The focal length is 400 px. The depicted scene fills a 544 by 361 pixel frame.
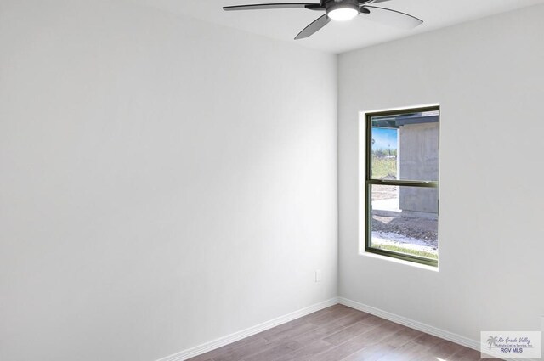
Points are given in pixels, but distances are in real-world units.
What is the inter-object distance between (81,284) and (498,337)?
3150mm

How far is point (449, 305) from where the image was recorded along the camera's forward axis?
11.4 ft

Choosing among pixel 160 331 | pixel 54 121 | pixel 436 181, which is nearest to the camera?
pixel 54 121

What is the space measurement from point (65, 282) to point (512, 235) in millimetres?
3236

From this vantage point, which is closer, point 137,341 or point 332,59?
point 137,341

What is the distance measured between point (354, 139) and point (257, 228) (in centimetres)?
144

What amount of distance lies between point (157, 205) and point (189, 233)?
0.36m

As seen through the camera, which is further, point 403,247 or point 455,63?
point 403,247

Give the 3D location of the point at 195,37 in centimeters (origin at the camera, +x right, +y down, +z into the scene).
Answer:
(-61, -114, 318)

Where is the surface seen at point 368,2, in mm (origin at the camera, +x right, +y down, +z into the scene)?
(471, -872, 1948)

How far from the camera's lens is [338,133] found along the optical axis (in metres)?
4.34

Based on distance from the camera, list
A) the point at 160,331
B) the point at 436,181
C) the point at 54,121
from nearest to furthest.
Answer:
the point at 54,121 → the point at 160,331 → the point at 436,181

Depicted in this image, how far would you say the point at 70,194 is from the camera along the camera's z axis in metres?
2.61

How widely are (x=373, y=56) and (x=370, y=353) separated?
2754 millimetres

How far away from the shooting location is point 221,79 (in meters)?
3.35

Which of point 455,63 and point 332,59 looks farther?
point 332,59

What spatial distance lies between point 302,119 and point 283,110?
0.86ft

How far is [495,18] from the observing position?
3.10 m

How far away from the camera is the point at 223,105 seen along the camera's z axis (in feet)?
11.1

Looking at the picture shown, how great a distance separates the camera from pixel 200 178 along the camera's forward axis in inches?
127

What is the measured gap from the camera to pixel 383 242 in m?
4.16

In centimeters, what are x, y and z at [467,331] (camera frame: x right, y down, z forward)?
(164, 127, 334)

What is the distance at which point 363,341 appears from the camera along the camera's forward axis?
11.4 feet
